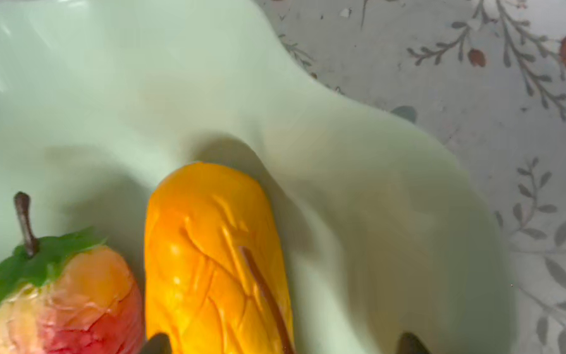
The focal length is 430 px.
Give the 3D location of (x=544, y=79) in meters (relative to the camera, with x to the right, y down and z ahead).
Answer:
(0.086, -0.030, 0.136)

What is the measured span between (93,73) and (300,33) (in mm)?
73

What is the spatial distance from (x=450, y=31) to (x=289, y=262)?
0.312 ft

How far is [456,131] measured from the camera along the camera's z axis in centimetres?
14.5

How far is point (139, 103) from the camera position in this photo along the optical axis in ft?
0.479

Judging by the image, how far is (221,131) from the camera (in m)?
0.148

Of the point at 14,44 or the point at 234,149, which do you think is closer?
the point at 14,44

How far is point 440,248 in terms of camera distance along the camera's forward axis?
0.343 ft

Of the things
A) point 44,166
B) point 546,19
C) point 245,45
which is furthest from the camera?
point 44,166

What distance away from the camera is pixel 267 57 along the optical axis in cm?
11.0

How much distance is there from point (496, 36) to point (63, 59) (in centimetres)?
14.1

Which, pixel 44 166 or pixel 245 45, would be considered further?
pixel 44 166

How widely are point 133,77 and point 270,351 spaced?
0.292ft

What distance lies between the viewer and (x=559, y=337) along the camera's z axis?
0.472 feet

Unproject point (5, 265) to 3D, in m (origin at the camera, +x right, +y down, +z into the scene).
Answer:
(-0.092, 0.026, 0.148)

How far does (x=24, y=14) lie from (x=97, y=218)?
84 mm

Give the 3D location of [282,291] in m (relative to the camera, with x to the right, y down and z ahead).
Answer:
(0.000, 0.033, 0.141)

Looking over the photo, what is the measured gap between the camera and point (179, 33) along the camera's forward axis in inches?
4.53

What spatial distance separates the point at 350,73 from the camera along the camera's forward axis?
15.3 centimetres

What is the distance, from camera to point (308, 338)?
0.160 meters

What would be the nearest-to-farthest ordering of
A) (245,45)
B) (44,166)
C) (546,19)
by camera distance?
(245,45)
(546,19)
(44,166)

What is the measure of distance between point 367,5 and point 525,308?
0.110 meters

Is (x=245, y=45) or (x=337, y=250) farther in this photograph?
(x=337, y=250)
